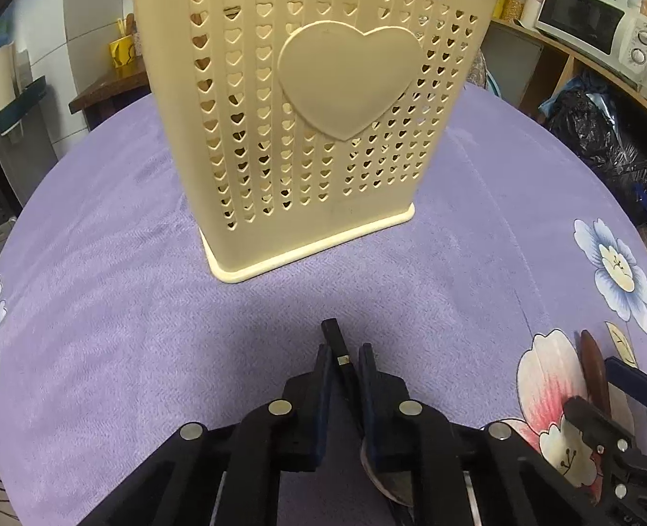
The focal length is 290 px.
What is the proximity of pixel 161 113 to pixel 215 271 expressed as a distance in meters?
0.09

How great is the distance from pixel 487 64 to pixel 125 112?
132.2cm

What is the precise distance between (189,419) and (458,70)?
0.19m

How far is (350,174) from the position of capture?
129 millimetres

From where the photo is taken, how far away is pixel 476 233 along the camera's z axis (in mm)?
180

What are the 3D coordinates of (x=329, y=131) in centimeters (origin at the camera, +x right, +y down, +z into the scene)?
(0.1, -5.0, 10.2)

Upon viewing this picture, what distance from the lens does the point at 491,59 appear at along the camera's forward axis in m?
0.86

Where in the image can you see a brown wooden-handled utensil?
[593, 369]

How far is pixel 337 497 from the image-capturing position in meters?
0.09

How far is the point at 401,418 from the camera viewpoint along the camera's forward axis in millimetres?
67

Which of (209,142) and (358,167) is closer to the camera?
(209,142)

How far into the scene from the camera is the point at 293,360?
12.6 cm

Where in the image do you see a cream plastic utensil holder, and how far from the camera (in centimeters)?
(307,119), 9.4 centimeters

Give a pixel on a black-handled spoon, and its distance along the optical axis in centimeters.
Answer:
(340, 348), 12.7 centimeters

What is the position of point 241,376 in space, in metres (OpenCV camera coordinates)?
(-0.038, 0.050, 0.119)

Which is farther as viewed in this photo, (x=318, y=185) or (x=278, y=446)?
(x=318, y=185)

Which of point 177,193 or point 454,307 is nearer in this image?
point 454,307

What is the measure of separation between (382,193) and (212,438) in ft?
0.45

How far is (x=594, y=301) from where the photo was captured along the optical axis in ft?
0.50

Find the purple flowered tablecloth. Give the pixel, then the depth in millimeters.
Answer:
(109,293), 137 millimeters

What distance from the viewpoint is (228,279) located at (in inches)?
5.71
